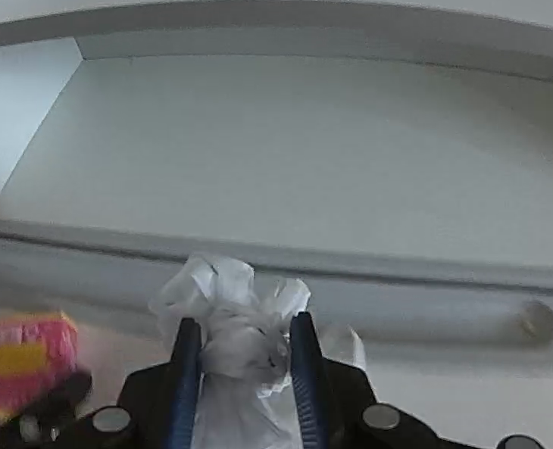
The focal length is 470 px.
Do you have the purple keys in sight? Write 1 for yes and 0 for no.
0
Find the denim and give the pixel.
I can't tell, because I don't see any denim.
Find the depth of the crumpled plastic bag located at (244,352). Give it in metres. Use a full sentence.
The distance from the camera to the crumpled plastic bag located at (244,352) comes out to 0.118 m.
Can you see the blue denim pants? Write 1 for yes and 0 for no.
0
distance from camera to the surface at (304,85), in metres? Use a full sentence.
The camera depth at the surface at (304,85) is 0.300 m.
